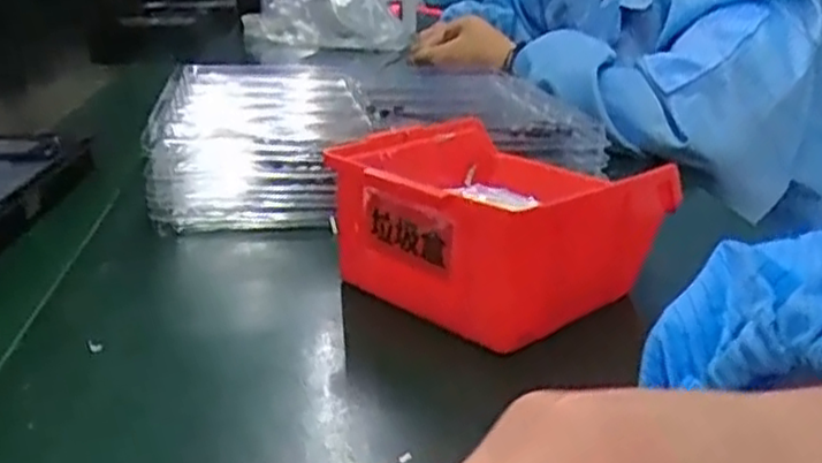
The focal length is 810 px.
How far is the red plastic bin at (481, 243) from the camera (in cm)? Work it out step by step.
Opposite edges: (324, 155), (658, 231)
Actual span: about 17.1 cm
Span in pixels = sqrt((658 - 324)^2 + (231 - 155)^2) = 343 px
Depth = focal length * actual span / span in pixels = 810 * 17.1 / 343 = 40.4 cm
